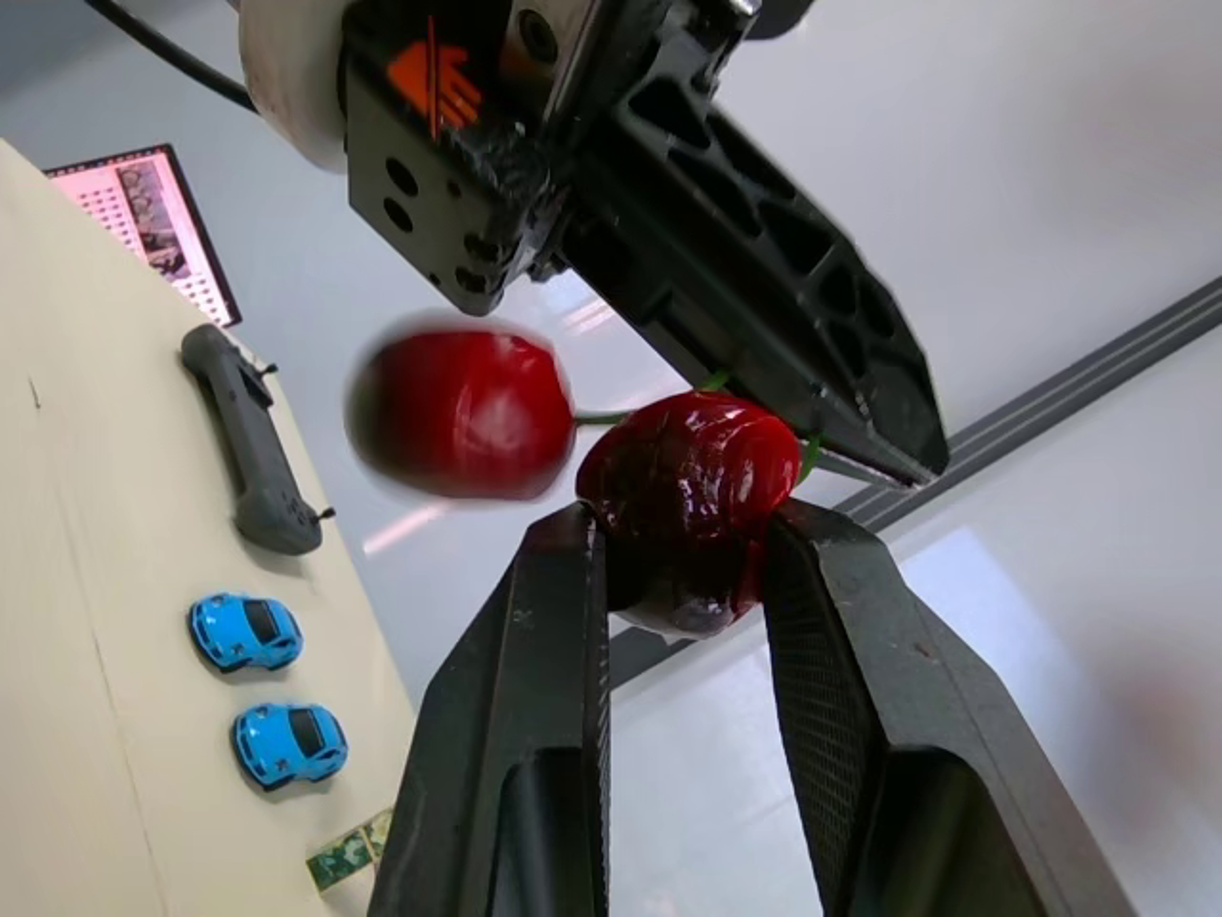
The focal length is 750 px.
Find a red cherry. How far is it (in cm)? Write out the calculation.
Pixel: (461, 411)
Edge pixels: (348, 414), (571, 414)
Size in the image = 571 - 348 = 223 px
Physical size ≈ 3.6 cm
Depth = focal length × physical size / size in the image = 750 × 3.6 / 223 = 12.1 cm
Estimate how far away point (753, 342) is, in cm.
10.8
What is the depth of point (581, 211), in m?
0.12
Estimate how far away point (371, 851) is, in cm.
40.4
